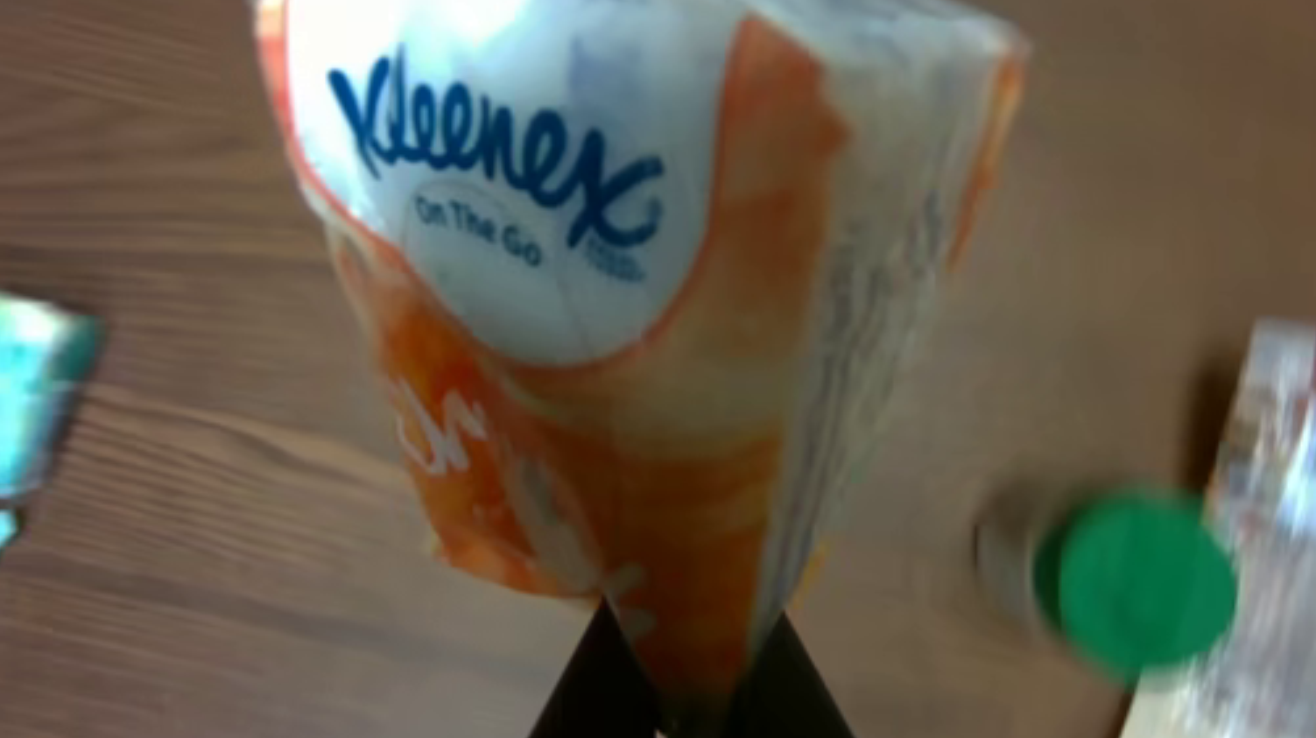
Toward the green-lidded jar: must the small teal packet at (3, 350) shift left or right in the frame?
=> Right
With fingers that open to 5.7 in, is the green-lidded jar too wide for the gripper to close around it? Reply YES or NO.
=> NO
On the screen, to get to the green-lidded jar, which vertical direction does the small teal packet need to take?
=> Down
